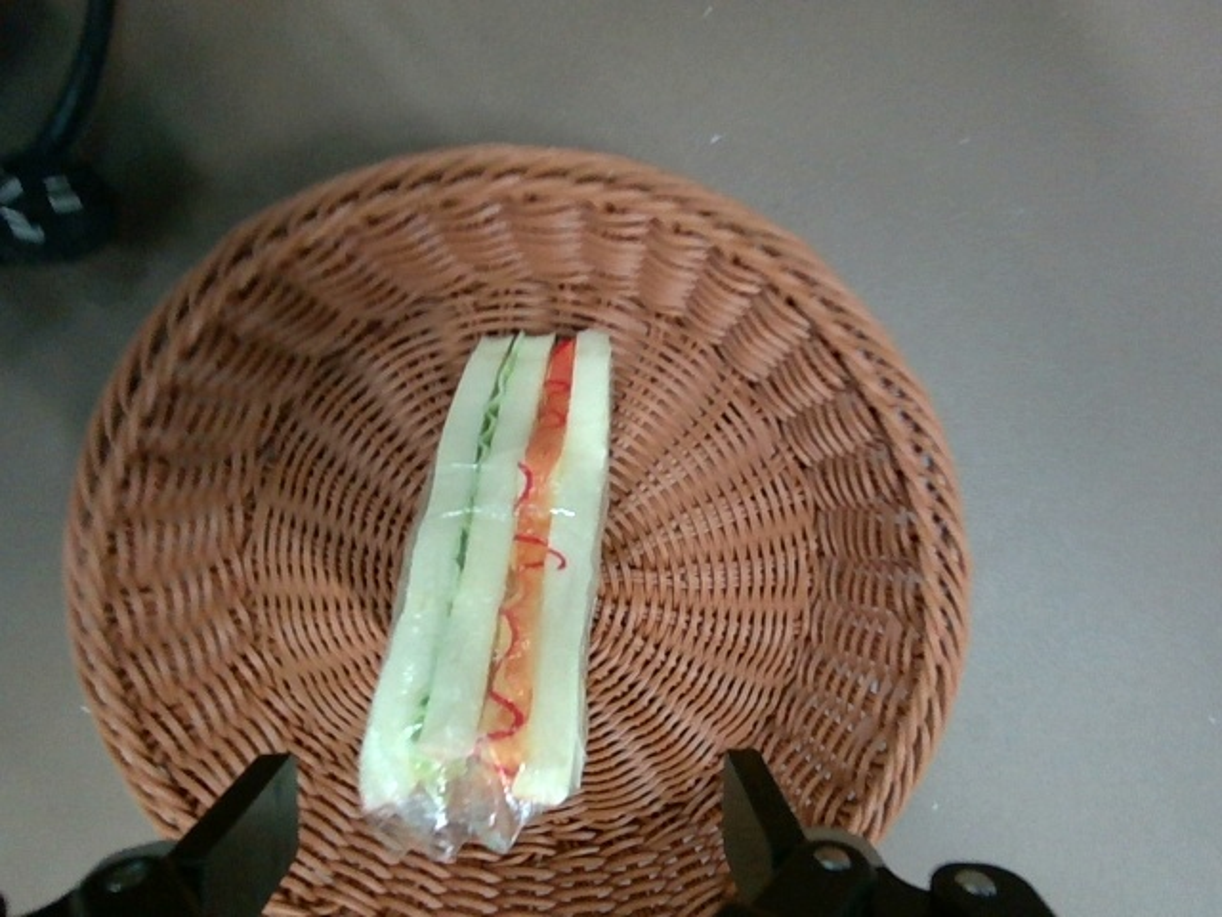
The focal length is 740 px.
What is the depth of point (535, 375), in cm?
24.2
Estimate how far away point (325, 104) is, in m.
0.269
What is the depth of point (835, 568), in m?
0.276
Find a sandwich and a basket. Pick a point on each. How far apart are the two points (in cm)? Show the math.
Sandwich: at (503, 585), depth ~ 21.1 cm
Basket: at (800, 383), depth ~ 25.5 cm
Gap across the image ~ 11.4 cm
Depth gap = 25.5 - 21.1 = 4.4 cm
Distance = sqrt(gap across the image**2 + depth gap**2) = sqrt(11.4**2 + 4.4**2) = 12.2 cm
